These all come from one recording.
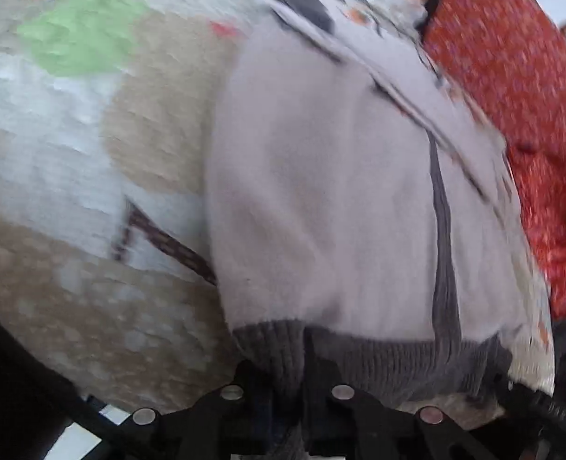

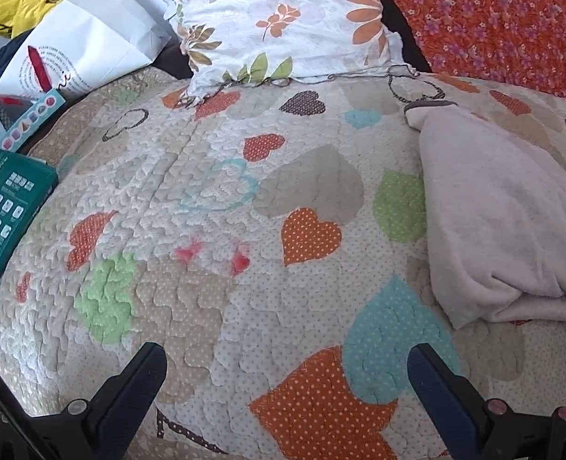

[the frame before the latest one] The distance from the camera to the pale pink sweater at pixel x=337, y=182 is 155 millimetres.
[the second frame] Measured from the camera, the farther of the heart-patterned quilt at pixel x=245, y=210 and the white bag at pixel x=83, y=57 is the white bag.
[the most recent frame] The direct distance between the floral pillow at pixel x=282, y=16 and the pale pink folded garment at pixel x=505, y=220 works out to 489 millimetres.
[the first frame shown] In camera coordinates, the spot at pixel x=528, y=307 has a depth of 350 millimetres.
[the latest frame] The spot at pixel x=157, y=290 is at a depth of 233 millimetres.
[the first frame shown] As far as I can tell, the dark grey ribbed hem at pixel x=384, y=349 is 135 millimetres from the camera.
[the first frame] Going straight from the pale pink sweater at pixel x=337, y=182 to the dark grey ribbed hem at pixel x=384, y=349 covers 94 millimetres.
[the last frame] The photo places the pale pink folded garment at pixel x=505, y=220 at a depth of 171 millimetres.
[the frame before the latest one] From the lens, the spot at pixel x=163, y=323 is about 105 millimetres away.
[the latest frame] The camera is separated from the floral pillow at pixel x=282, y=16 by 418 millimetres.
